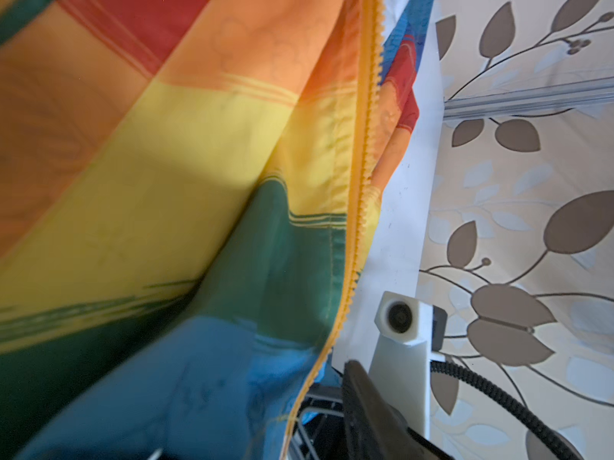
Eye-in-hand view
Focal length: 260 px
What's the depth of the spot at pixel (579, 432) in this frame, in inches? approximately 18.6 inches
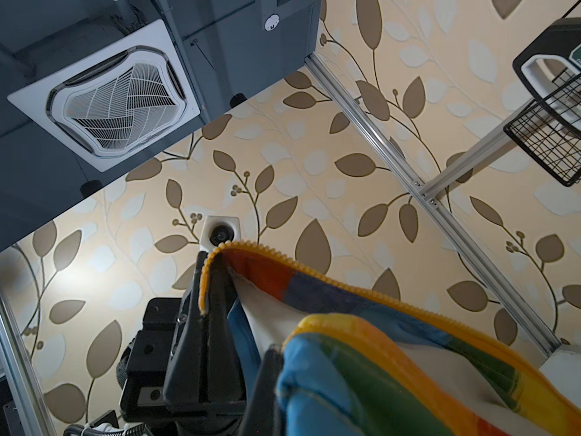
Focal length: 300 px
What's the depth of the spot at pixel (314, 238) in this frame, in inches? approximately 32.0 inches
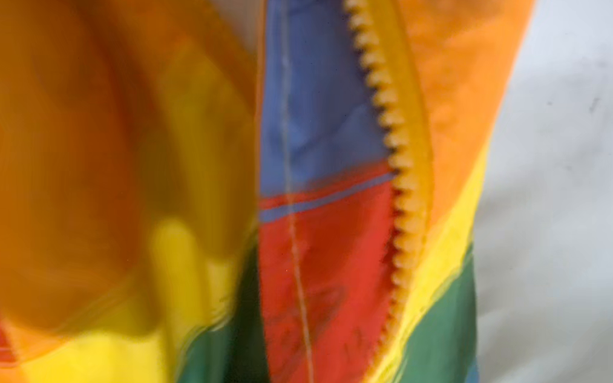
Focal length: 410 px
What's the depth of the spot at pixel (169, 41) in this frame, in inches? approximately 4.4 inches
